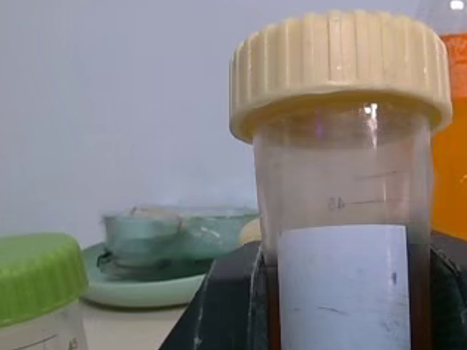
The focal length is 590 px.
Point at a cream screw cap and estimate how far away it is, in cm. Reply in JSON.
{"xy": [339, 50], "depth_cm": 7.6}
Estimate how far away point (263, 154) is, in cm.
8.5
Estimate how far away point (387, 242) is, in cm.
7.7
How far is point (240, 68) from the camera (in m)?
0.083
